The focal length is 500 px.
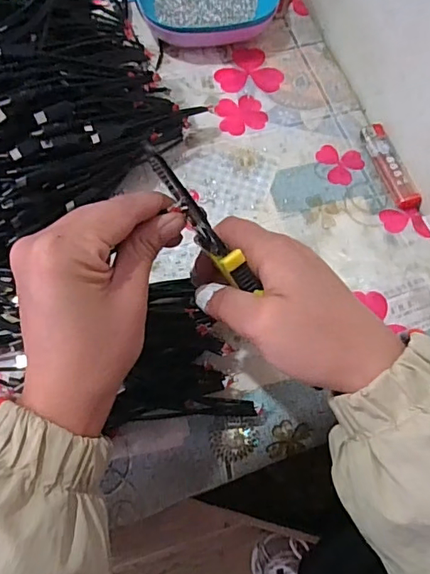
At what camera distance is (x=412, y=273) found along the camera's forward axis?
40.3cm

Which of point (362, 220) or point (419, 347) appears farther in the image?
point (362, 220)

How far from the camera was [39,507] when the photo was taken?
0.215 meters

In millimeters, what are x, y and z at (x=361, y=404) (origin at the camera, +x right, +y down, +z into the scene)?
(72, 57, 247)

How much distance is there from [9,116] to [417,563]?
0.361 metres

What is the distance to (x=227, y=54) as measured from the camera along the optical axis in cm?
48.5

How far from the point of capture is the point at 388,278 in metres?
0.402

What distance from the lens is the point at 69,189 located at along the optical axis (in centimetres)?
37.8

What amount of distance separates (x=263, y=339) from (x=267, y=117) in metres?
0.281

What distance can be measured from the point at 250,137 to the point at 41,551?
0.360 m

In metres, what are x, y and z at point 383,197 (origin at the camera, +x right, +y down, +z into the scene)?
(0.146, -0.078, 0.433)

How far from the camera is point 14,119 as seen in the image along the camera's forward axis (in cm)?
34.0

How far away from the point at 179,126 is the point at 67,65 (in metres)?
0.102

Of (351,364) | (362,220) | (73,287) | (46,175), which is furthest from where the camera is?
(362,220)

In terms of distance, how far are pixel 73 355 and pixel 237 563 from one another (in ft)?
2.274

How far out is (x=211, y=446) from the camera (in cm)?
34.8

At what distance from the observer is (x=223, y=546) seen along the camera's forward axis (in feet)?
2.616

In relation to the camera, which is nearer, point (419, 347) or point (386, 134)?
point (419, 347)

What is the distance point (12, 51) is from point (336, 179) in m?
0.277

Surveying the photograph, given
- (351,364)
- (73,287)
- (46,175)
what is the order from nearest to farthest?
1. (73,287)
2. (351,364)
3. (46,175)

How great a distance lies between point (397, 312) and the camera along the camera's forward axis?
391 millimetres

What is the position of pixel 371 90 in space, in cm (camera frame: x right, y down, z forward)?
(14.3, -18.0, 45.2)

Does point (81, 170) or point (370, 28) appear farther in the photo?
point (370, 28)
